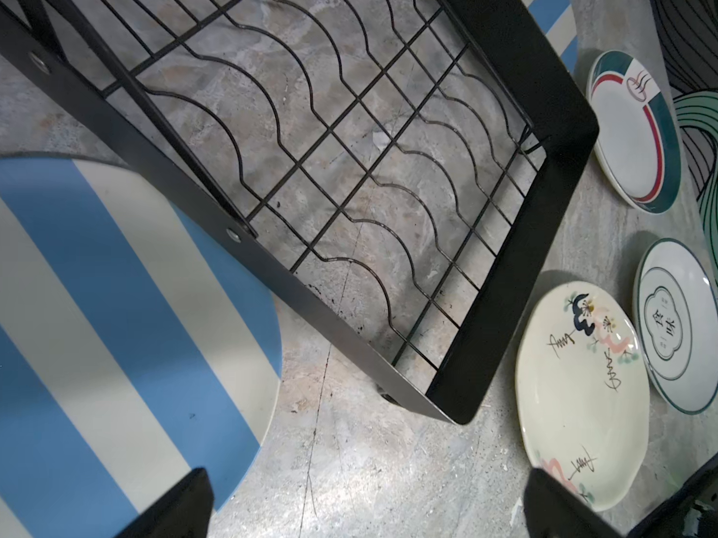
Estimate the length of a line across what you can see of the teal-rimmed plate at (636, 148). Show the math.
Physical size: about 19.8 cm
Opposite edges: (609, 51), (656, 212)
Apparent size = sqrt((656 - 609)^2 + (212 - 51)^2) = 168 px
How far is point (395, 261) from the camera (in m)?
0.251
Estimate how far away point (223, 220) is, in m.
0.158
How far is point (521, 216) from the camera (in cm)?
28.2
